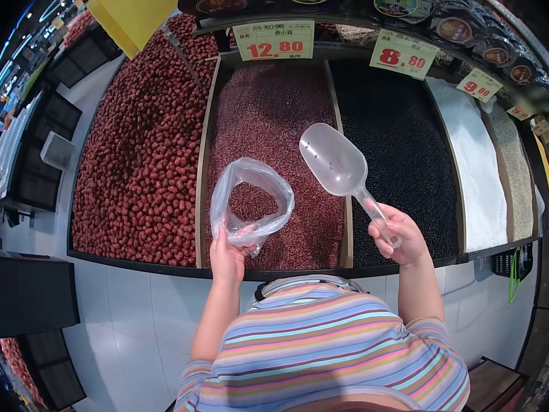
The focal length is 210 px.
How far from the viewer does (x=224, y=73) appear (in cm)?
64.9

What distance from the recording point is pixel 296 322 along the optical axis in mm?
255

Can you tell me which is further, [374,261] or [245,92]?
[245,92]

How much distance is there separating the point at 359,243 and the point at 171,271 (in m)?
0.54

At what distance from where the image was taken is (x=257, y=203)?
52.8cm

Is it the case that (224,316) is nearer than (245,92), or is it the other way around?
(224,316)

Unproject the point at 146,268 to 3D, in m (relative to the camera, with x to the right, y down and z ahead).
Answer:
(-0.403, 0.193, 0.555)

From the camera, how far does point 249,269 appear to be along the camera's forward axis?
563 millimetres

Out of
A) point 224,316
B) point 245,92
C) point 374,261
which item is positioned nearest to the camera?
point 224,316

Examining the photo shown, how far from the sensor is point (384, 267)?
1.691 ft

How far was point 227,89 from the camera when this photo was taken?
616 millimetres

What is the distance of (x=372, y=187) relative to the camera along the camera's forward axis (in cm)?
53.9

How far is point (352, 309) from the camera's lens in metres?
0.26

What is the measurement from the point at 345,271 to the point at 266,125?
46.6cm

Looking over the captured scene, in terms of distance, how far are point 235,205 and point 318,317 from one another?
0.35m

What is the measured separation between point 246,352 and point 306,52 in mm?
698

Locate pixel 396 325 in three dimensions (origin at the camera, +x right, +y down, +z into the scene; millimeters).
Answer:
(167, 162, 219)

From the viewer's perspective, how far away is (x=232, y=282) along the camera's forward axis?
37.4cm

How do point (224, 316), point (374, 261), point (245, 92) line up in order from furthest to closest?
point (245, 92), point (374, 261), point (224, 316)

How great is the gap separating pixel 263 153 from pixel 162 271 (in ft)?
1.52

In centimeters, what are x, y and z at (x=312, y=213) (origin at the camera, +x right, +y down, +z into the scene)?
(9.9, 2.0, 55.0)

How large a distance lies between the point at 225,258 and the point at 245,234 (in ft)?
0.21
